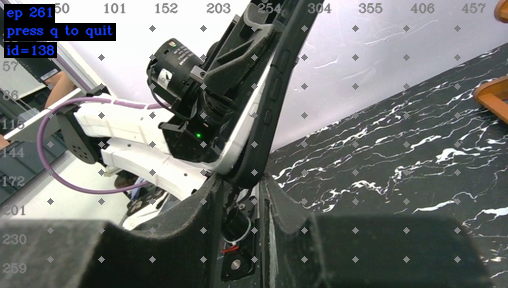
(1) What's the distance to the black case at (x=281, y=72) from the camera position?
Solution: approx. 5.0 inches
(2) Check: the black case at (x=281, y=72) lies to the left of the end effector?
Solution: nope
